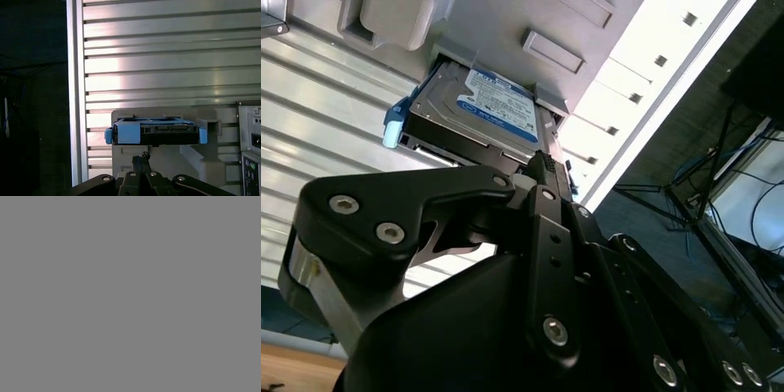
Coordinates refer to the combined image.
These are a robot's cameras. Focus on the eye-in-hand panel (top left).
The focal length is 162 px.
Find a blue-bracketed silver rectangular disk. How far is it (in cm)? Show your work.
Position in the image: (153, 128)
Edges: (104, 131), (207, 132)
Size in the image = √((207 - 104)² + (132 - 131)²) = 103 px
True size ≈ 11.3 cm
Distance from the camera = focal length · true size / size in the image = 162 · 11.3 / 103 = 17.8 cm
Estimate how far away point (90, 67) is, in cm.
35.6
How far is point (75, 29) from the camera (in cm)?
36.3
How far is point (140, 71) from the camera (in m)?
0.348
